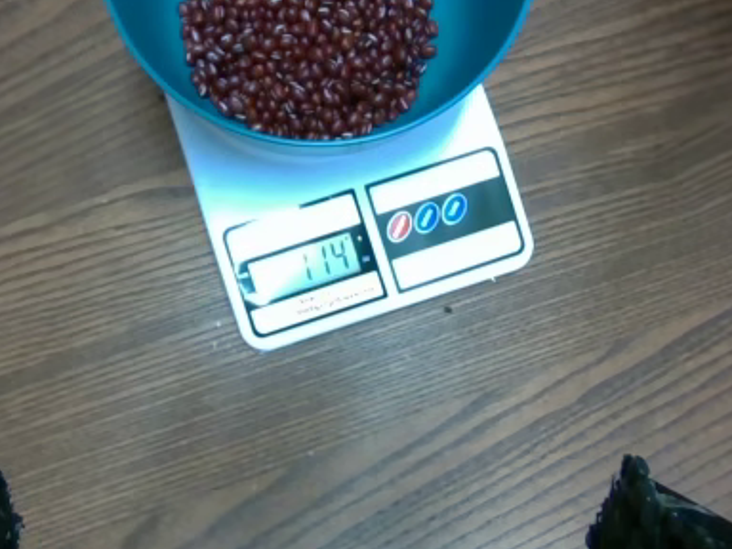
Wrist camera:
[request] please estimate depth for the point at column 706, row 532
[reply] 3.1 inches
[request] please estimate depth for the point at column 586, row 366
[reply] 12.9 inches
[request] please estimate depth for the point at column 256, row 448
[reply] 12.0 inches
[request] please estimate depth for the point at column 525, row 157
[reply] 13.3 inches
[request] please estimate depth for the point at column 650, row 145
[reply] 13.6 inches
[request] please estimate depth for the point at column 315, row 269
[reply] 11.9 inches
